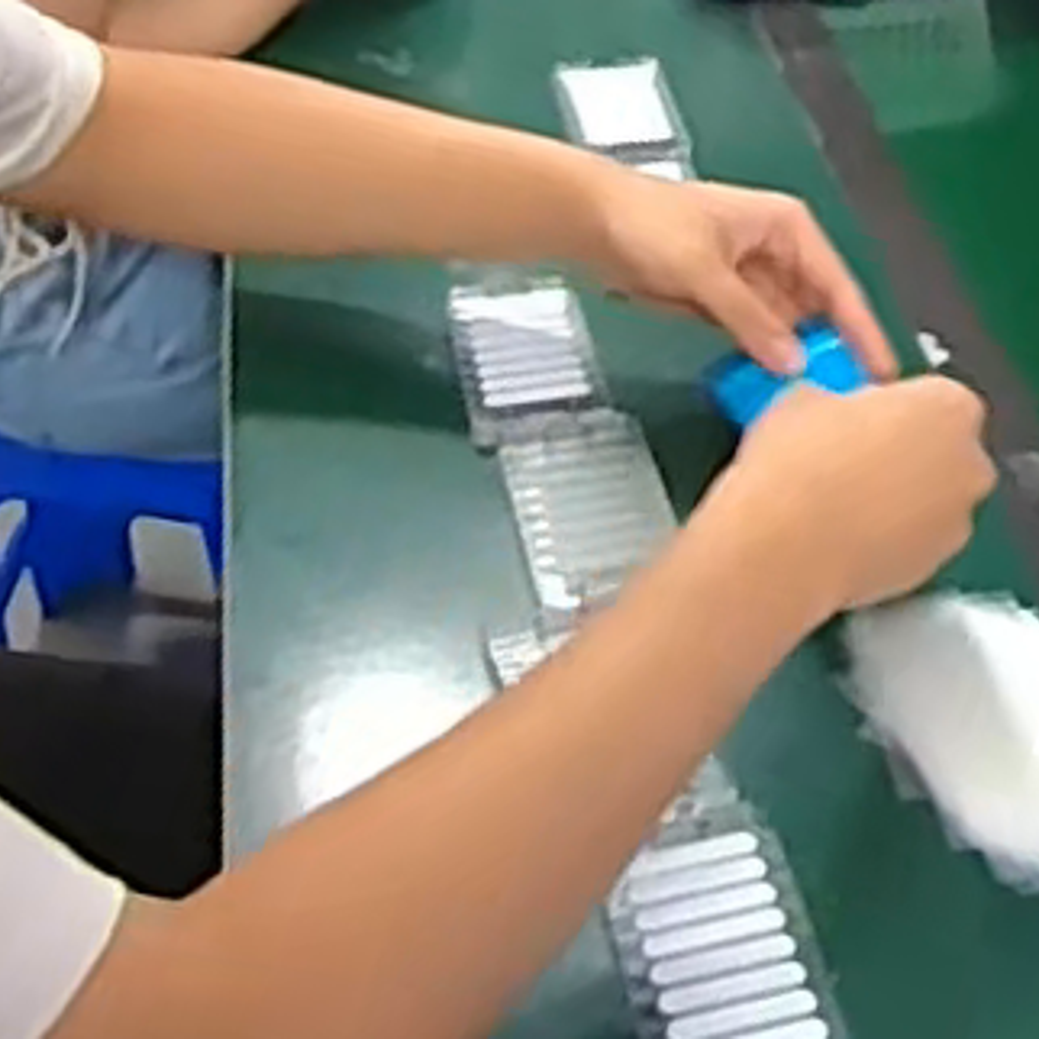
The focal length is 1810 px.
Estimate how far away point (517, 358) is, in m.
0.90
